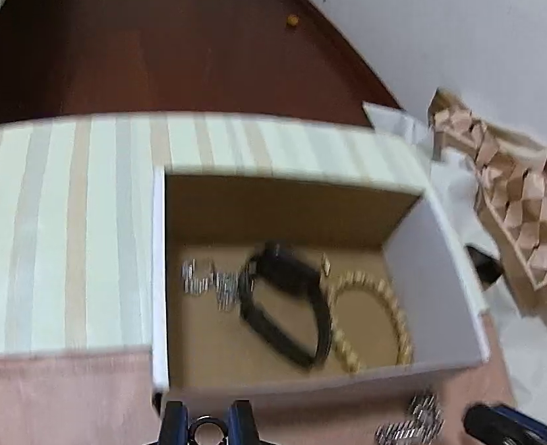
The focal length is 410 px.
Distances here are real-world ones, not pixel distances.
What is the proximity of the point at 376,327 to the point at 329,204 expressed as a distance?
0.299 feet

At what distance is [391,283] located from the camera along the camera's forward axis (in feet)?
0.967

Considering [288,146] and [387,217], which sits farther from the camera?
[288,146]

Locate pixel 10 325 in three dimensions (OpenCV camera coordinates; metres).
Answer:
(-0.159, 0.057, 0.202)

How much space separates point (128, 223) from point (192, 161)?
0.080 m

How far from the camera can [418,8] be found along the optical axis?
104.1 centimetres

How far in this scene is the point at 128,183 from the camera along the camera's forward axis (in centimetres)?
28.9

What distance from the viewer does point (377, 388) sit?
20.1cm

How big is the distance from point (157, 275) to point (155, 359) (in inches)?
1.54

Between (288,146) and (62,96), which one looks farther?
(62,96)

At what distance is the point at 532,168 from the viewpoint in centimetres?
69.7

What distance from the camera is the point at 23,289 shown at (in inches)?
8.57

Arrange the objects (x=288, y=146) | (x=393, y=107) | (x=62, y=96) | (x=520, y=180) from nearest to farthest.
(x=288, y=146), (x=520, y=180), (x=62, y=96), (x=393, y=107)

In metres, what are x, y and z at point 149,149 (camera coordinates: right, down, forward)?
(-0.098, -0.061, 0.315)

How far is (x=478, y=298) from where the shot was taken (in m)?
0.320

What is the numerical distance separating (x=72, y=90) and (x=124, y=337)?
1028mm

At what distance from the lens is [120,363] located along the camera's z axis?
20.9 cm

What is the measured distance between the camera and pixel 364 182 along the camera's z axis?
0.821 ft

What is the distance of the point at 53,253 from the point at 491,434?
287mm

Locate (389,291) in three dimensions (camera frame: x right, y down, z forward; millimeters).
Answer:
(87, 48, 290)

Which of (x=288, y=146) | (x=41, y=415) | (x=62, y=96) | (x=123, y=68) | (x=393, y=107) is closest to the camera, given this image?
(x=41, y=415)

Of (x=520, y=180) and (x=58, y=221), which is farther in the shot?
(x=520, y=180)

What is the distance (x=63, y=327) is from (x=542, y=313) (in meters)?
0.802
